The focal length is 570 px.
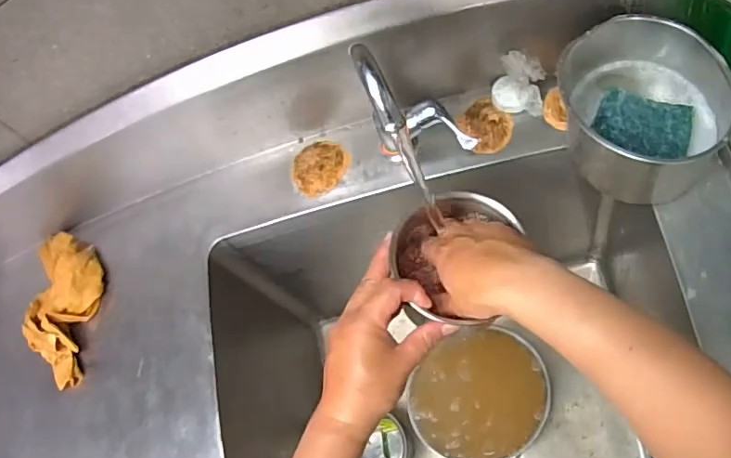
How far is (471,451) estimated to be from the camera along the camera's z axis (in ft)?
2.386

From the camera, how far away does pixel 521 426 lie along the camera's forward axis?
734mm

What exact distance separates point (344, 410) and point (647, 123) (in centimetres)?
40.0

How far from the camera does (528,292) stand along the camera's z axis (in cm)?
40.6

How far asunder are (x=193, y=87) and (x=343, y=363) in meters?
0.352

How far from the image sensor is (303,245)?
768 millimetres

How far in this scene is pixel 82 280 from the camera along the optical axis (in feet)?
2.323

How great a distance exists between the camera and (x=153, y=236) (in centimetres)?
73.0

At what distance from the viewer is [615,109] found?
531mm

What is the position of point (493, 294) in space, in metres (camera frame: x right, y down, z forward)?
(0.098, 0.050, 0.428)

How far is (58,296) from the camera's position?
689 mm

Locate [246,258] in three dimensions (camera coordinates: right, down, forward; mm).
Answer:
(-160, 36, 751)

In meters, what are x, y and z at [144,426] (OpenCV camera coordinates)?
(-0.270, 0.222, 0.614)

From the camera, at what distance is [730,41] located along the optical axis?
1.583 feet
